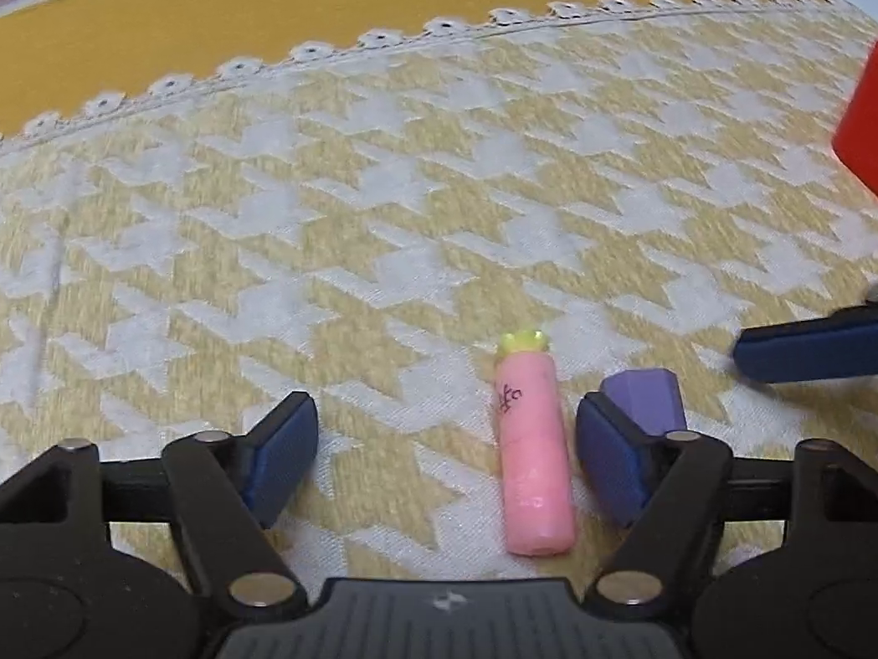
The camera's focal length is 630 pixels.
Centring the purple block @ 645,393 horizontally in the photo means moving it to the left.
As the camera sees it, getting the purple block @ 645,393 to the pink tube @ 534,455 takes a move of 29 mm left, 13 mm down and 5 mm back.
